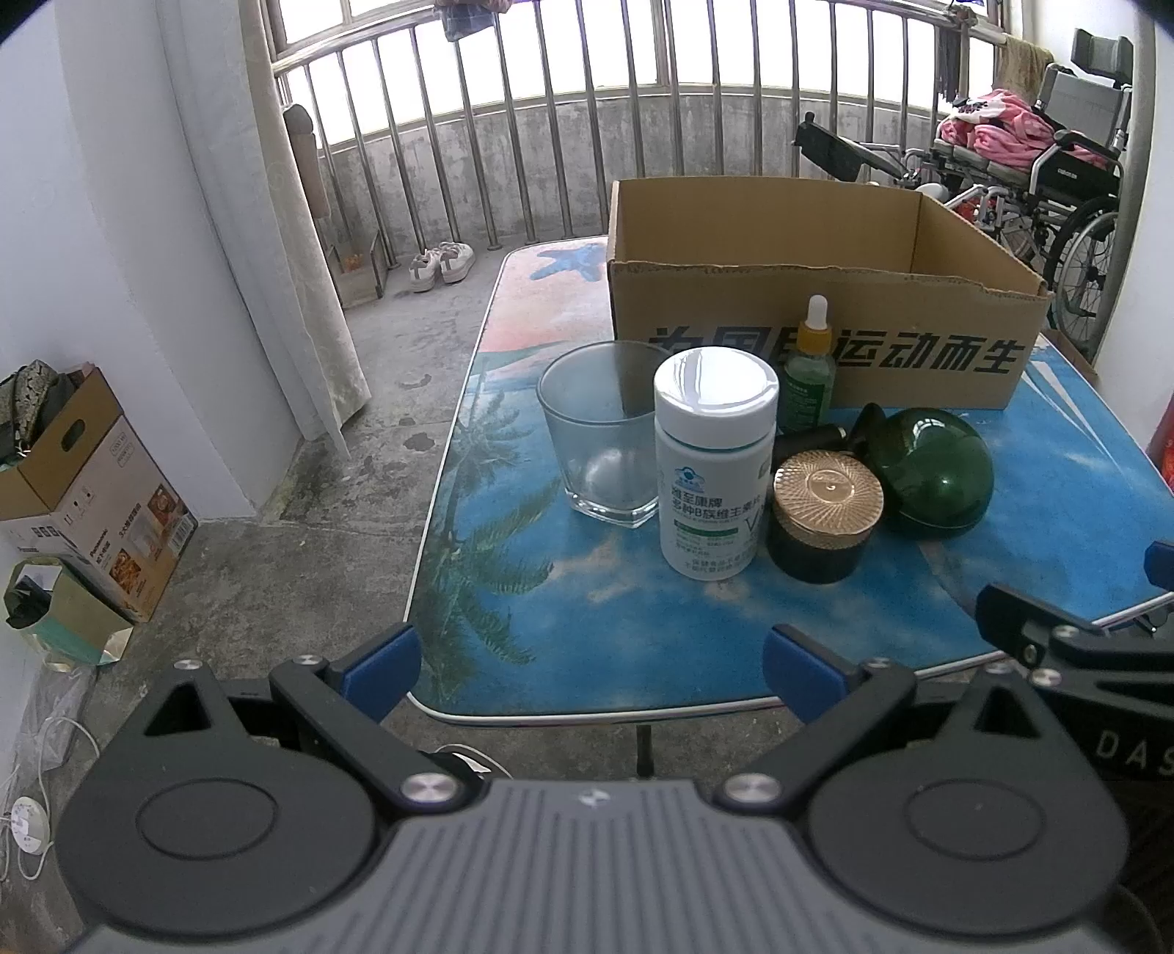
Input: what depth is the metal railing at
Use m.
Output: 1.553 m.
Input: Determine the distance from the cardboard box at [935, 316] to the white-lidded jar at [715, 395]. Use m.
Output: 0.206 m.
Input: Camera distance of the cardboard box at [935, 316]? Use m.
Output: 0.292 m.
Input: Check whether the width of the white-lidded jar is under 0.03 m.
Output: No.
